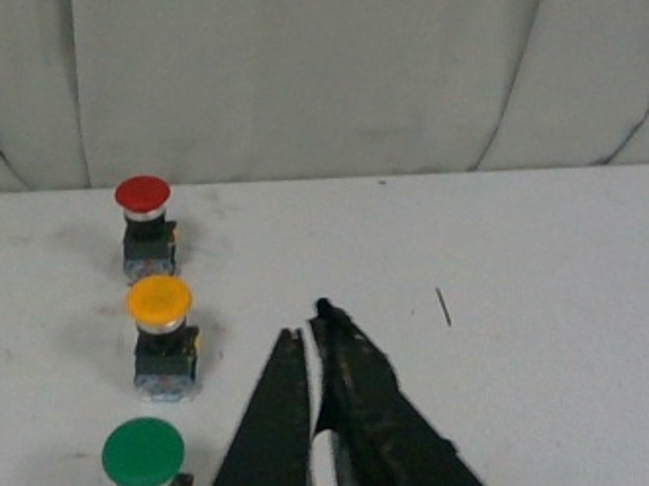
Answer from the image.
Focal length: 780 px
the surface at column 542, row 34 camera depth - 23.2 inches
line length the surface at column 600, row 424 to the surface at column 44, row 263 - 15.3 inches
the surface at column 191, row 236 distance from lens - 24.0 inches
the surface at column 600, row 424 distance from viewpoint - 19.3 inches
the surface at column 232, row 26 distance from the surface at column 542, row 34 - 9.0 inches
